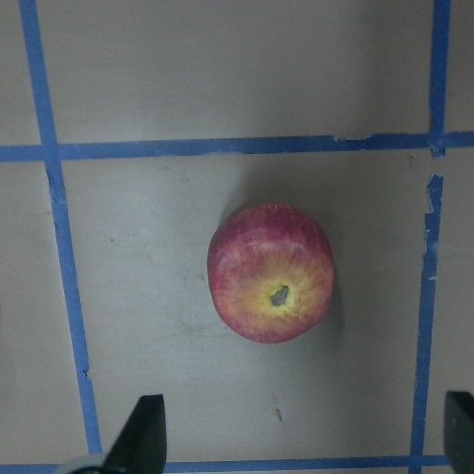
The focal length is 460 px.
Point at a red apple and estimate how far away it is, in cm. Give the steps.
Pixel: (269, 261)
Edge pixels: (270, 204), (270, 342)
Size in the image = 342 − 204 = 138 px
Physical size ≈ 7.7 cm
Distance = focal length × physical size ÷ size in the image = 460 × 7.7 ÷ 138 = 25.7 cm
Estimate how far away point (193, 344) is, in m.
0.322
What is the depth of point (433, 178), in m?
0.289
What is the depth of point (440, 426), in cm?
33.9
